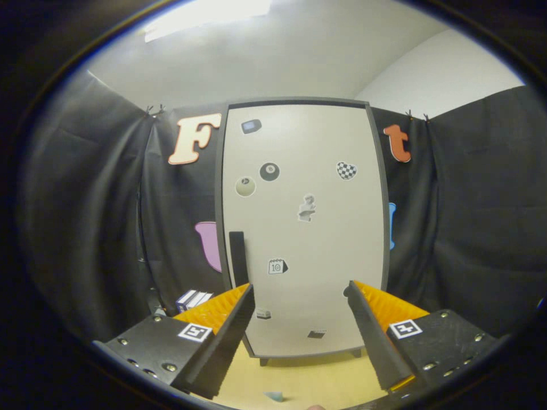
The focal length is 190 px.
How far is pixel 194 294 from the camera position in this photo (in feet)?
2.110

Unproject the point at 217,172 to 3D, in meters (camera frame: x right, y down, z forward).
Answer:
(-0.123, -0.080, 0.389)

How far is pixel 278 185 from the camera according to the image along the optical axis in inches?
14.70

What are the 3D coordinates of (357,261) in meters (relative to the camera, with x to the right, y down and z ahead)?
(0.176, 0.139, 0.352)

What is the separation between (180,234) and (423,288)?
1525mm

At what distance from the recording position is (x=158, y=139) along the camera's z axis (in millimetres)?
844

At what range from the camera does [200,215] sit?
817mm

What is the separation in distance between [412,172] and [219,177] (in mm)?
1033

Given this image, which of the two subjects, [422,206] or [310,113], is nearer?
[310,113]

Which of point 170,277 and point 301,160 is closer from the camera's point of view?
point 301,160

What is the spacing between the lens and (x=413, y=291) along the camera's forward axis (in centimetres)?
84.2

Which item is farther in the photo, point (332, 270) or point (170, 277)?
point (170, 277)

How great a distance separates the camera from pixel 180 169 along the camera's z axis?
0.831m

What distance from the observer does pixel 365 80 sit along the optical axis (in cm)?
159.2

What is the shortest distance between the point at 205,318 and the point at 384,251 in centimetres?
38.9

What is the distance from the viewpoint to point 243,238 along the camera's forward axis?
33.8 cm

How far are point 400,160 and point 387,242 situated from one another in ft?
2.554
